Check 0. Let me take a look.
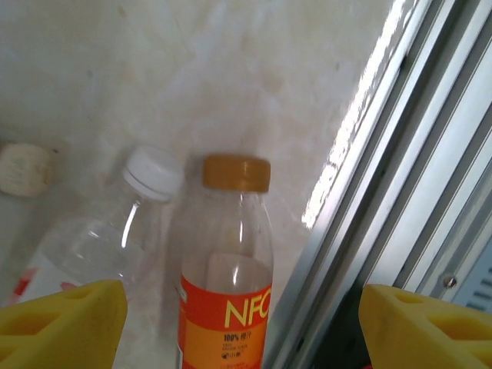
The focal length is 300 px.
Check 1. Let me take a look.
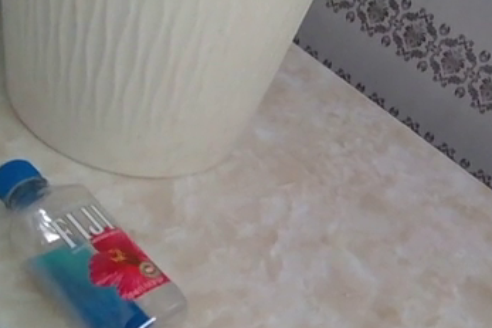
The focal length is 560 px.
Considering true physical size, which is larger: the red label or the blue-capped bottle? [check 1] The blue-capped bottle.
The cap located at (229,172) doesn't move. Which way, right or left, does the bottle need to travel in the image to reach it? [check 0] Right.
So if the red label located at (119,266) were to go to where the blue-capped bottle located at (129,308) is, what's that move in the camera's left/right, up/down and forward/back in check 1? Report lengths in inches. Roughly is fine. 0 inches to the right, 1 inch down, 0 inches back.
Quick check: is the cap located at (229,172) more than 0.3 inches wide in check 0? Yes.
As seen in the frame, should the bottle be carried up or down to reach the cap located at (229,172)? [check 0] Up.
